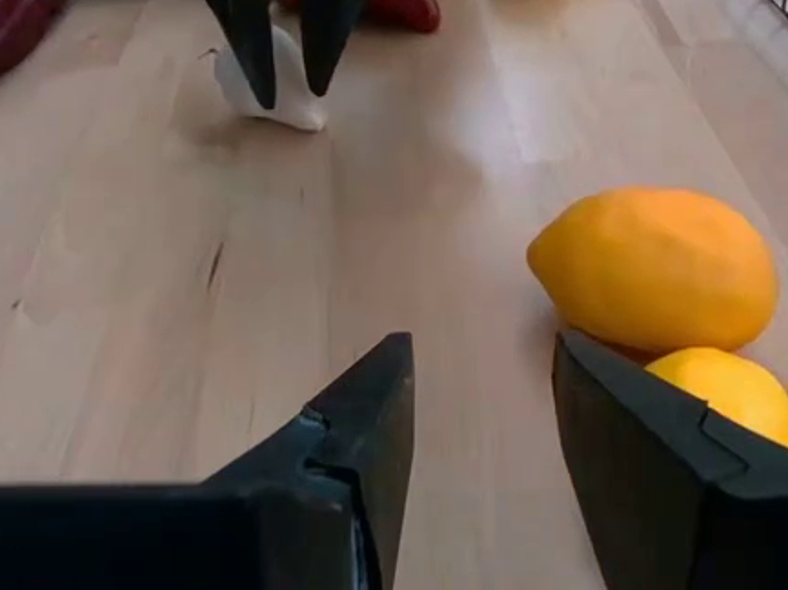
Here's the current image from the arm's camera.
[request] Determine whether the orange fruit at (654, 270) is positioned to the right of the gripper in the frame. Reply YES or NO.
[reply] YES
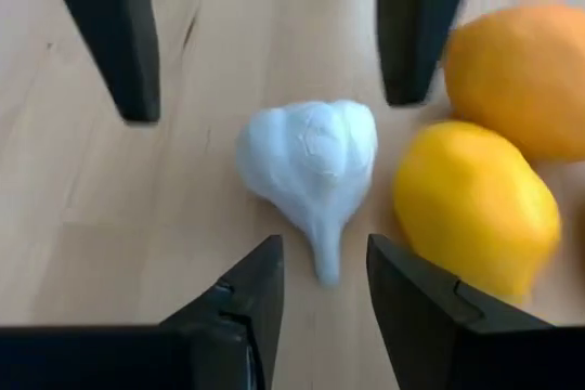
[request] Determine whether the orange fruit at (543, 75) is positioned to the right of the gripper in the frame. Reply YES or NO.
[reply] YES
